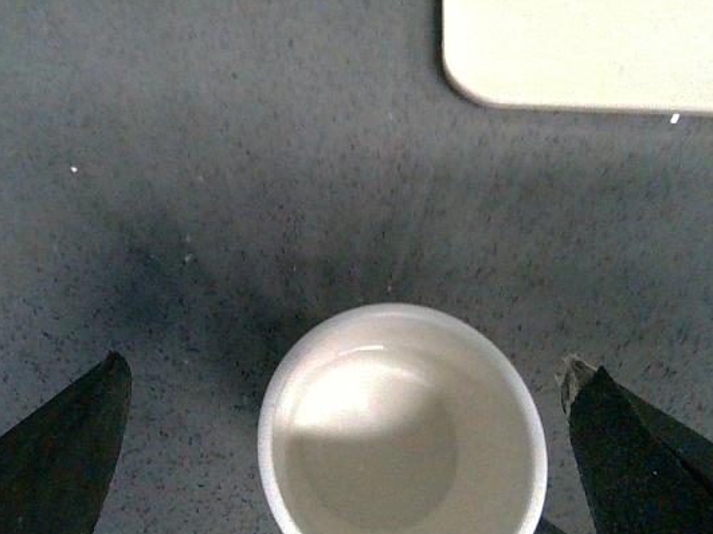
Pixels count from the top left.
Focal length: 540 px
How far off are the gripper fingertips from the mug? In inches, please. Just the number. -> 6.6
